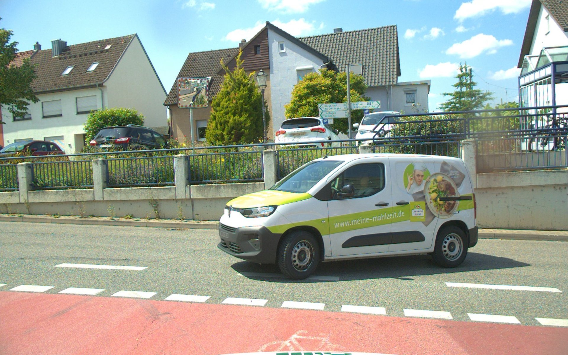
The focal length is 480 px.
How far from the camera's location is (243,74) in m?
30.0

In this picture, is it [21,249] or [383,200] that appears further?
[21,249]

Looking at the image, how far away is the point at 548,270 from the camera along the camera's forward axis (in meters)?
7.78

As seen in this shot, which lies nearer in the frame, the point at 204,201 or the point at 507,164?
the point at 507,164

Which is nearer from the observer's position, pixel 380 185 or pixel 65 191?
pixel 380 185

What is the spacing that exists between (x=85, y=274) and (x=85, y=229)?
5.99 metres

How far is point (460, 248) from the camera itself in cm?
792

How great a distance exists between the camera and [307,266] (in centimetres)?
687

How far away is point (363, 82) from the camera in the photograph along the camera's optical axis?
93.7 feet

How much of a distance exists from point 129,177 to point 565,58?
43.6ft

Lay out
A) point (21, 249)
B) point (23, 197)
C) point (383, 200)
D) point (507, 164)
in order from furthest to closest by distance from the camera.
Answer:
point (23, 197) > point (507, 164) > point (21, 249) > point (383, 200)

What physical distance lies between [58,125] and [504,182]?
1514 inches

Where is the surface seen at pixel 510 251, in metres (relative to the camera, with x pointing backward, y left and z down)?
(-9.68, -4.48, 1.47)

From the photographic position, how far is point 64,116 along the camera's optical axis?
40573 mm

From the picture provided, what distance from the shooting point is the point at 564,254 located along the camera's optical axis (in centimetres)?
939

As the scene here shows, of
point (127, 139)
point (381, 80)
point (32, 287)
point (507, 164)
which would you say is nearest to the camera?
point (32, 287)

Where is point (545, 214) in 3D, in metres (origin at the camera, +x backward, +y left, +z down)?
(-11.88, -6.38, 0.93)

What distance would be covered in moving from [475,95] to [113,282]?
172 ft

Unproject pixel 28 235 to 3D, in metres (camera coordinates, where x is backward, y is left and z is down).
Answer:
(-11.34, 6.18, 1.36)

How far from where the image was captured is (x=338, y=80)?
28.8 meters

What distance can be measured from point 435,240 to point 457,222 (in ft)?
2.24

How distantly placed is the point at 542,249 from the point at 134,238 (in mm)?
8776

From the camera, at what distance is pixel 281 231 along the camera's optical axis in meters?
6.82
